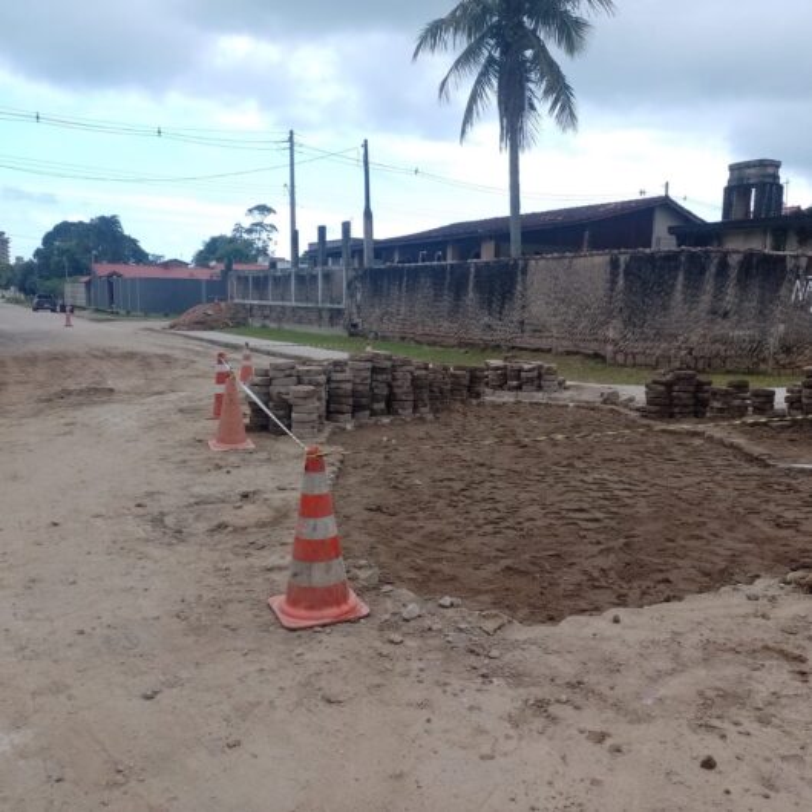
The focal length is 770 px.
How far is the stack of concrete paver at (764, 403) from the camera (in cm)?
900.8
